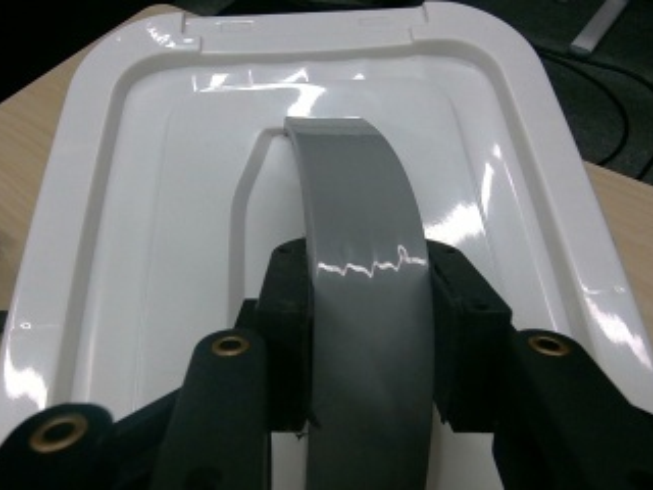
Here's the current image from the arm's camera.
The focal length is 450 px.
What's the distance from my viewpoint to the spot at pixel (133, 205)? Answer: I'd estimate 16.0 centimetres.
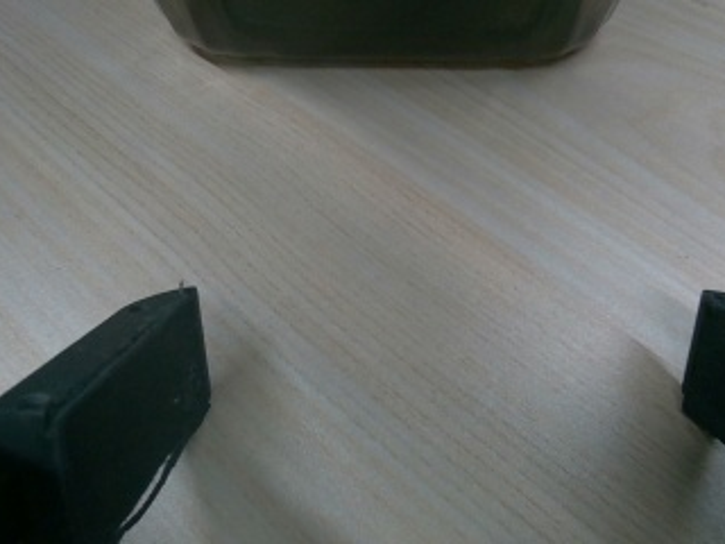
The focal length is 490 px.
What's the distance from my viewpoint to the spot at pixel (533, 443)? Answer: I'd estimate 9.1 centimetres.
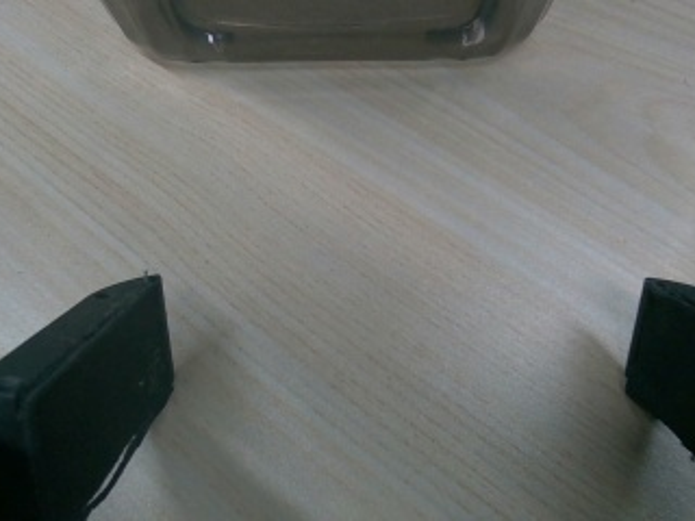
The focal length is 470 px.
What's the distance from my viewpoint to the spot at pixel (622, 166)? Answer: I'd estimate 12.1 centimetres.
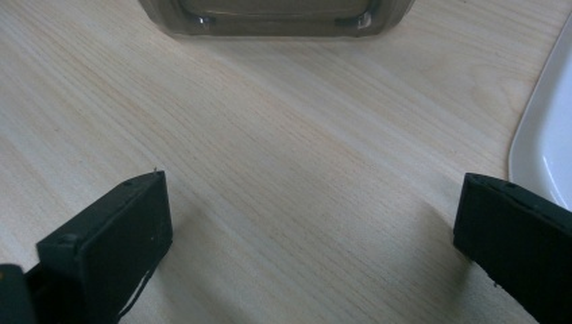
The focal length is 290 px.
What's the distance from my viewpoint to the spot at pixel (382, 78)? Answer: I'd estimate 12.8 centimetres.
